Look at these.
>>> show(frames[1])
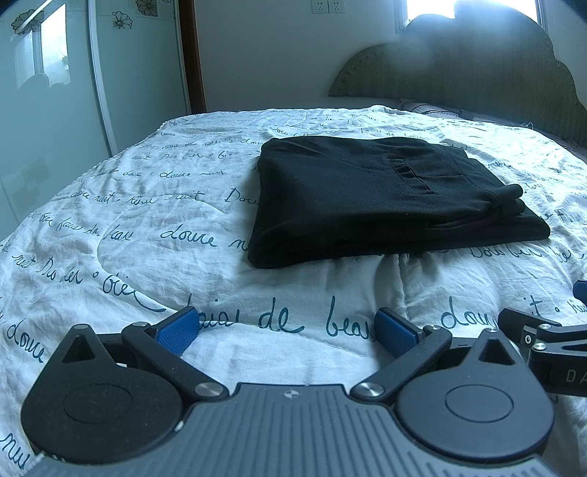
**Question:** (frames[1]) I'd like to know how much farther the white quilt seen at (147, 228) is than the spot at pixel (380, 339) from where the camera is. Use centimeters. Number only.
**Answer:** 9

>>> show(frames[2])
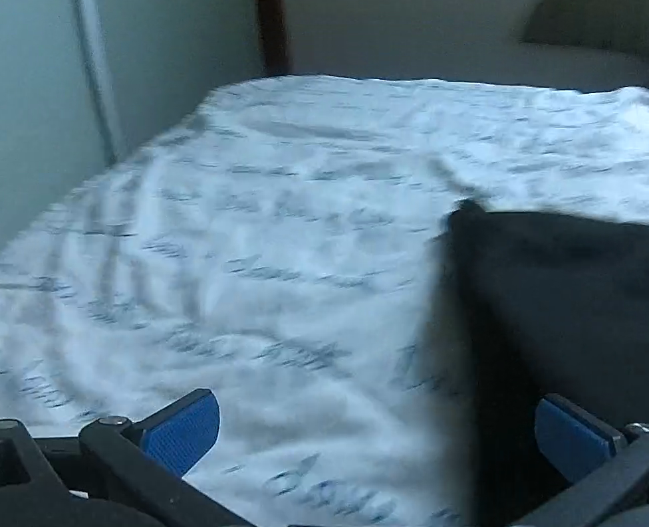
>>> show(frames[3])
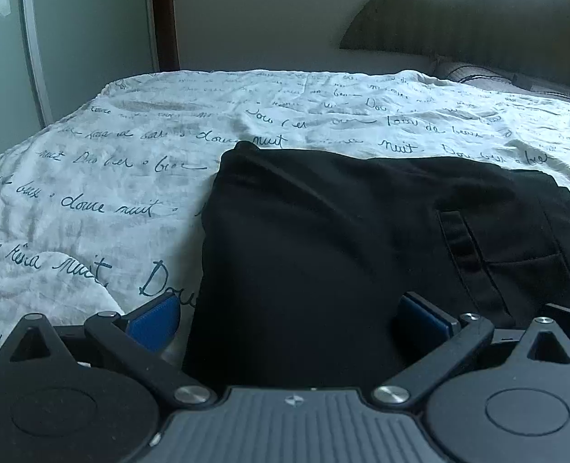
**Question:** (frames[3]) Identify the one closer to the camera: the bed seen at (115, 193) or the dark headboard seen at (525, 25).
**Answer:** bed

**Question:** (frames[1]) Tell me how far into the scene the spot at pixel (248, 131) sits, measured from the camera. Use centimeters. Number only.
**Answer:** 47

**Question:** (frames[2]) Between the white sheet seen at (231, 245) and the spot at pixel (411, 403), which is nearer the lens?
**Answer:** spot at pixel (411, 403)

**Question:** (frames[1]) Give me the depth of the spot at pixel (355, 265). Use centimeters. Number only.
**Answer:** 17

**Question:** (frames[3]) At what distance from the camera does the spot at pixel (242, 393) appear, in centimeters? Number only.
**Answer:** 6

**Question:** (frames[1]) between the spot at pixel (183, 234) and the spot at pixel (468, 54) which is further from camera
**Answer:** spot at pixel (468, 54)

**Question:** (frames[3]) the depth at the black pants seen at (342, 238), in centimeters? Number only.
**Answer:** 17

